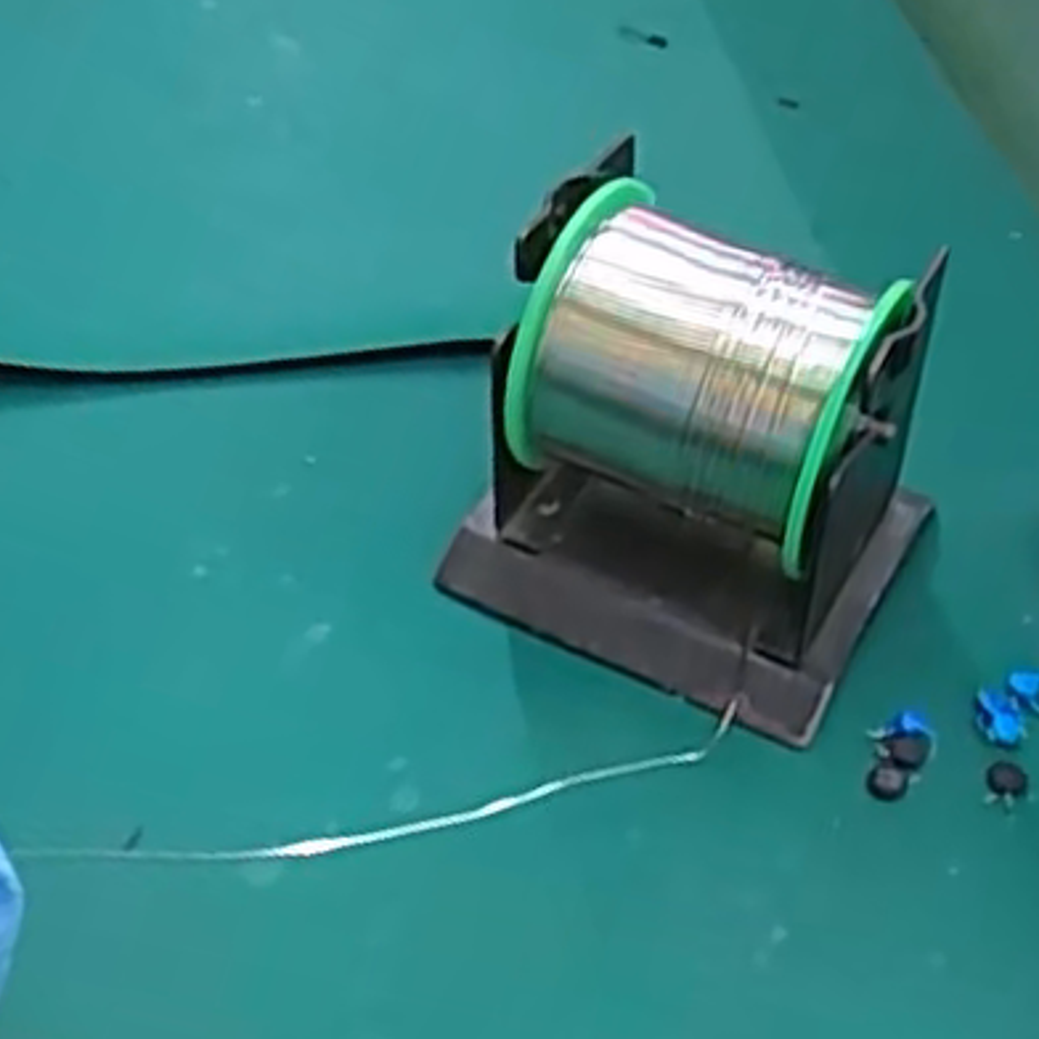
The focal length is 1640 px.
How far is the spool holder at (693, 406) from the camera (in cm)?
35.8
